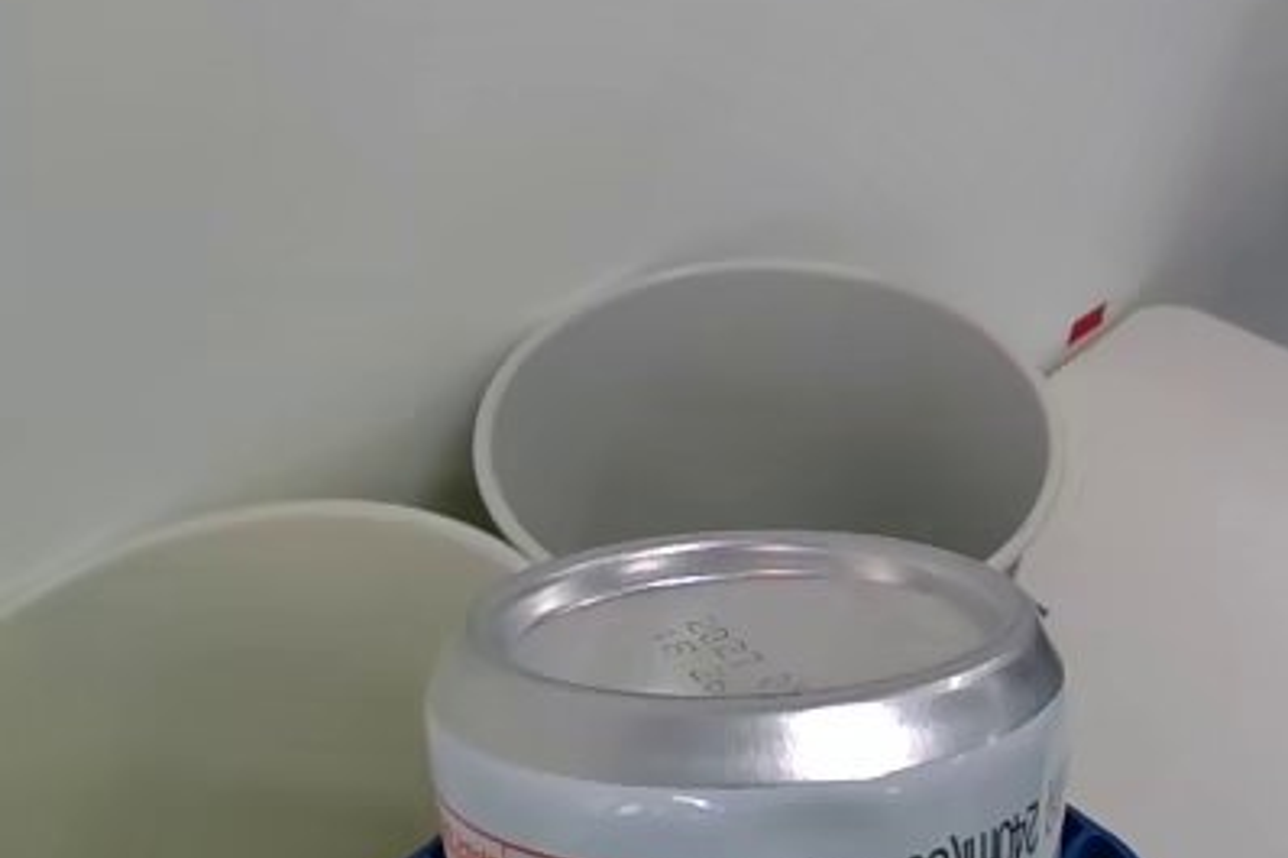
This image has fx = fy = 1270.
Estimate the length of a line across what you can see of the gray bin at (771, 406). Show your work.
True size ≈ 20.6 cm
Opposite edges: (480, 407), (1053, 419)
Size in pixels = √((1053 - 480)² + (419 - 407)²) = 573 px
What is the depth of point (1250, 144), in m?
0.860
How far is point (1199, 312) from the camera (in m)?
0.963
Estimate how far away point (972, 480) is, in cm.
49.8
